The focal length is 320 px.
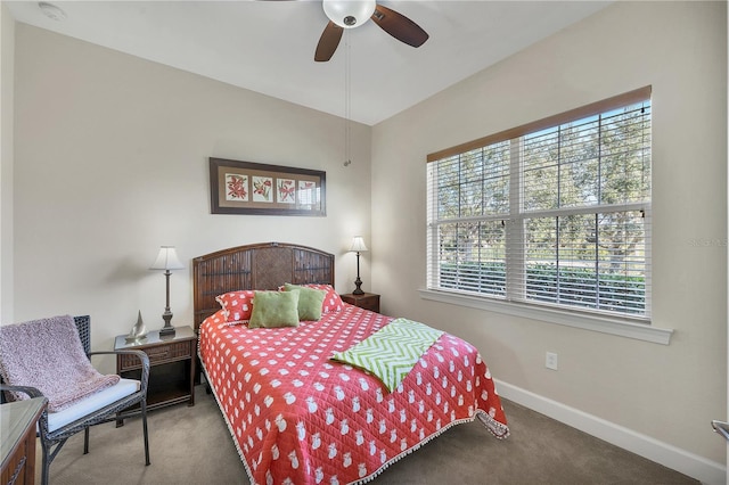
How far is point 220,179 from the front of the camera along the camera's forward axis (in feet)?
10.2

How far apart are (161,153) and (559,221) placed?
340 centimetres

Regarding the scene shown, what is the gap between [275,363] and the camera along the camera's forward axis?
1.86 meters

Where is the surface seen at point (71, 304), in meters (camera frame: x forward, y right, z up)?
(2.46, -2.29, -0.48)

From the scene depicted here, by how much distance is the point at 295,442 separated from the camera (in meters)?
1.34

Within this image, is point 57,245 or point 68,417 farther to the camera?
point 57,245

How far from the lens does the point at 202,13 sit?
2.19 metres

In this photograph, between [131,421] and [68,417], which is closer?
[68,417]

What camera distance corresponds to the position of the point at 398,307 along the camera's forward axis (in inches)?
150

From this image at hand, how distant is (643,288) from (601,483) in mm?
1178

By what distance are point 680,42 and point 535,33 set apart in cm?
87

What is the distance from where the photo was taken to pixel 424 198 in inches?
136

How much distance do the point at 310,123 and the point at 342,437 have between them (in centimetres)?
324

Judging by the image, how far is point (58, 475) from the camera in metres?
1.79

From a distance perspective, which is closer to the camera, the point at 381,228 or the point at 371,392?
the point at 371,392

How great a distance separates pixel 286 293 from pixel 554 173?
2417mm

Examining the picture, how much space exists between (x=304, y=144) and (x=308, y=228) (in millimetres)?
975

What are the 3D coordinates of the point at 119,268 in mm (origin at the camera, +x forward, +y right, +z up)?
(2635, -2044, -213)

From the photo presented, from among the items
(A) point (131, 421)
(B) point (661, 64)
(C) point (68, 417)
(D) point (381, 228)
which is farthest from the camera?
(D) point (381, 228)

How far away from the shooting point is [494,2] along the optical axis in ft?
6.84

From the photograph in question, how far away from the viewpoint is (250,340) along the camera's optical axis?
7.43 ft

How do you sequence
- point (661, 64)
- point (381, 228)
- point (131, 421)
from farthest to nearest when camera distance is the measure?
point (381, 228)
point (131, 421)
point (661, 64)

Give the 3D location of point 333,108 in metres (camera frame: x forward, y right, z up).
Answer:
(3.73, -0.37, 1.58)
